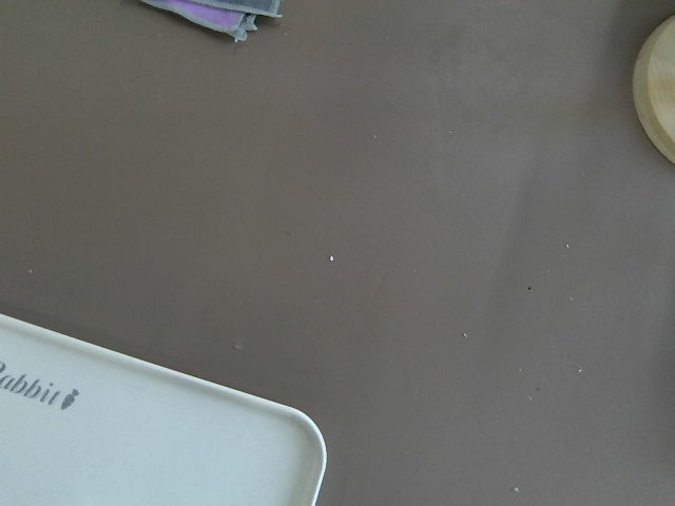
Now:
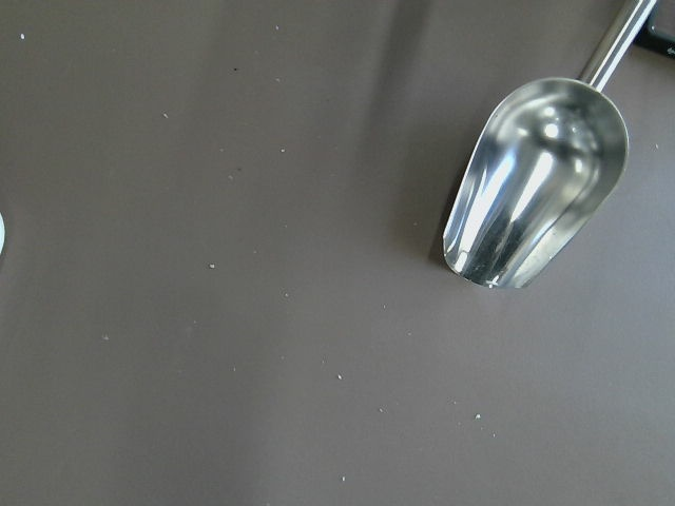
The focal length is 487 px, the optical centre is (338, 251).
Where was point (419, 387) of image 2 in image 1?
out of view
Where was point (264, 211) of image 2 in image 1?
[563, 433]
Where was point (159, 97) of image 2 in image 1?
[458, 316]
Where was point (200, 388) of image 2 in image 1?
out of view
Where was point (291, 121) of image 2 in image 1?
[586, 341]
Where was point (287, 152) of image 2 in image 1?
[584, 372]
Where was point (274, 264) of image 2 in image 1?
[576, 488]
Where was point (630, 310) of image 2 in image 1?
out of view
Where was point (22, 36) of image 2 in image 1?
[332, 258]
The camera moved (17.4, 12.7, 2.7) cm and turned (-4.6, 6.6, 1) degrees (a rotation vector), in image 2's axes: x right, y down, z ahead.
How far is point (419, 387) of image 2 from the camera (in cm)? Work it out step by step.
In image 1: out of view, so can't triangulate
Depth by eye ≈ 34.6 cm
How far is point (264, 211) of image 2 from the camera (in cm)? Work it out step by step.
In image 1: (563, 433)
Lens distortion: small
Corrected for the turn = (563, 433) rotated by (4.6, -6.6, -1) degrees = (496, 380)
Shift in x = 496 - 264 = 232 px
Pixels from centre = 496 - 338 = 158 px
Depth = (focal length · move right - pixels from centre · move ahead) / shift = (487 · 17.4 - 158 · 2.7) / 232 = (8473.8 - 426.6) / 232 = 8047.2 / 232 = 34.7 cm
